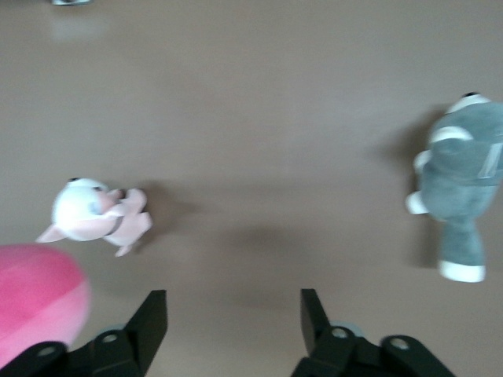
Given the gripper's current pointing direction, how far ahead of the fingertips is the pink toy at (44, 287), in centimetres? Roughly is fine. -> Roughly 12 centimetres ahead of the tips.
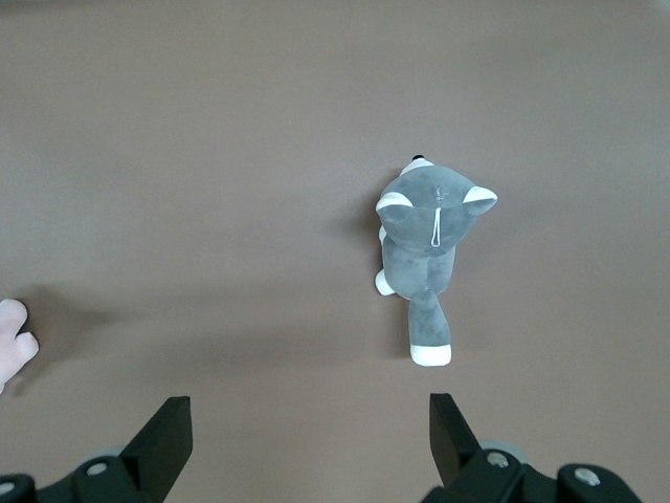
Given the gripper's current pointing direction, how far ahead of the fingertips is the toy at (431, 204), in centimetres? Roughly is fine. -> Roughly 31 centimetres ahead of the tips.
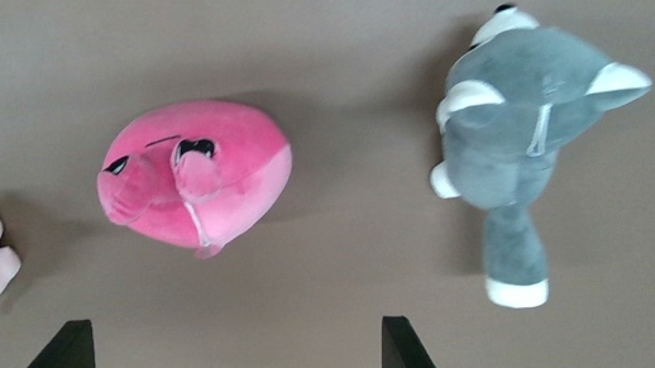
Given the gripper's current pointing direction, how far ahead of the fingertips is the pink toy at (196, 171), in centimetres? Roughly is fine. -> Roughly 21 centimetres ahead of the tips.
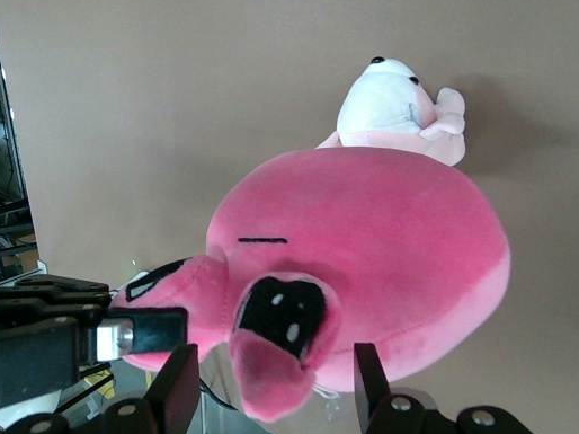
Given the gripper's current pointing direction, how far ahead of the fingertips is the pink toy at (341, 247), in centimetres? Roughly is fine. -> Roughly 4 centimetres ahead of the tips.
